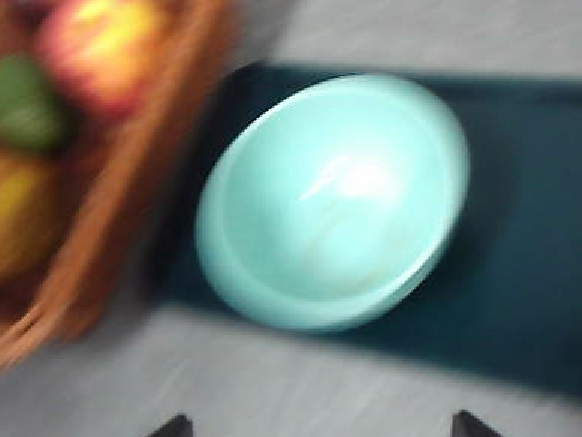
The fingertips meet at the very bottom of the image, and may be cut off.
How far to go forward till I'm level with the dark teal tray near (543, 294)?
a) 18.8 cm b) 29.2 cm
a)
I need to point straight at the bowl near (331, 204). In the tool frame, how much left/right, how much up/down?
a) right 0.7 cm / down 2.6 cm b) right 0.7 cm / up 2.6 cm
a)
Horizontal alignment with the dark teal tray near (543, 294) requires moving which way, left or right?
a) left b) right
b)
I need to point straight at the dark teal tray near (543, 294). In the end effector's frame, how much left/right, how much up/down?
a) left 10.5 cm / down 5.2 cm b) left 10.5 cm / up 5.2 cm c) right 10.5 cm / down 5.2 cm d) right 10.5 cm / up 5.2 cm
c)
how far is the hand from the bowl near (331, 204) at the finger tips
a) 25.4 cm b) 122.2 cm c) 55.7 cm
a)
